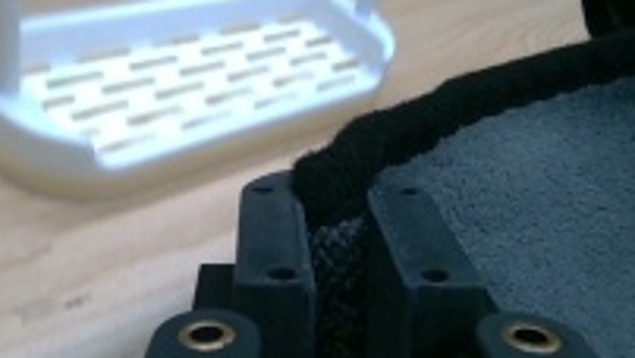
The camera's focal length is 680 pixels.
Camera-to-surface at (551, 340) range? Spell it out.
seven centimetres
Based on this photo, what's the distance between the surface at (102, 334) and the surface at (517, 164)? Spell it out.
eleven centimetres
Would the surface at (476, 306) be more than 4 centimetres from the camera in this shot?
yes
Which object lies further away from the lens, the surface at (293, 240) or the surface at (102, 334)?
the surface at (102, 334)
distance from camera to the surface at (36, 312)? Spell it out.
eighteen centimetres
Which is the more distant of the surface at (517, 164) and the surface at (403, 340)?
the surface at (517, 164)
Estimate the distance that separates the surface at (293, 240) and the surface at (476, 306). Spell it out.
two centimetres
